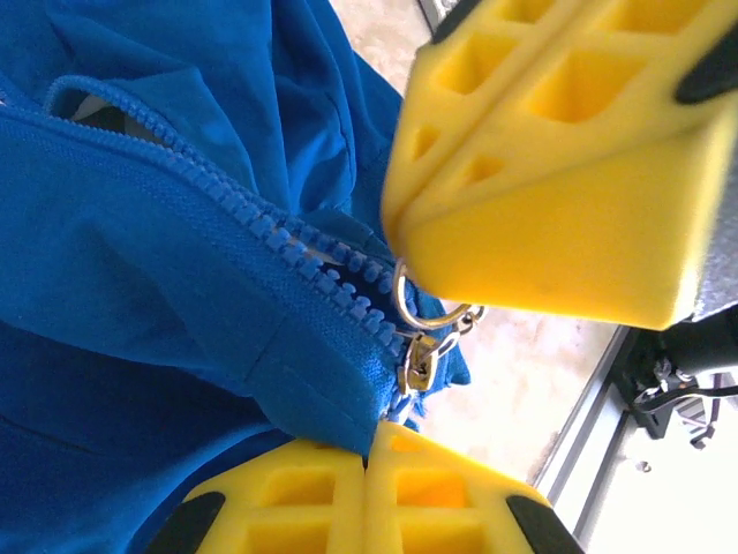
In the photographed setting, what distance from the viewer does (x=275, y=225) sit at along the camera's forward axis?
7.4cm

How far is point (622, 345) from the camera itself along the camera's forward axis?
38.2 centimetres

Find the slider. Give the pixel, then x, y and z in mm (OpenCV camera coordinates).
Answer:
(418, 367), at (11, 17, 88)

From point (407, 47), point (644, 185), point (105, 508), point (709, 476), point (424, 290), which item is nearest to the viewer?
point (644, 185)

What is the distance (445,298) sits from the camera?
2.74 inches

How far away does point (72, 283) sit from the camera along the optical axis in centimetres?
8.8

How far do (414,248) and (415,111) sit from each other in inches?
0.91

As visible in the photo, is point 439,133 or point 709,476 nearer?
point 439,133

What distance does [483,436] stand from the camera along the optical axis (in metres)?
0.25

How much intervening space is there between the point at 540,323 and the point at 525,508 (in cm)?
27.6

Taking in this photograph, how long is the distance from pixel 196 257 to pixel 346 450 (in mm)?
41

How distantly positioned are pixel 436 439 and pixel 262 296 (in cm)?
18.4

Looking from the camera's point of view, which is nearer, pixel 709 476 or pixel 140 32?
pixel 140 32

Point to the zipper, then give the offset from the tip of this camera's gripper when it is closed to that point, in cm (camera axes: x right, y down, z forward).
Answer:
(248, 219), offset (-1.9, -4.4, -2.2)

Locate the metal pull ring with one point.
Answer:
(404, 302)

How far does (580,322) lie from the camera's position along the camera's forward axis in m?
0.35

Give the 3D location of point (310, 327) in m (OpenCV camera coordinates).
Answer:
(-0.008, 0.007, 0.072)

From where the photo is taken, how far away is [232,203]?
0.238ft

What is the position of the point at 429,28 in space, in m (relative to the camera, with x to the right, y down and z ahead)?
(0.053, -0.195, 0.347)

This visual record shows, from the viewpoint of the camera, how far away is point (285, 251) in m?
0.07
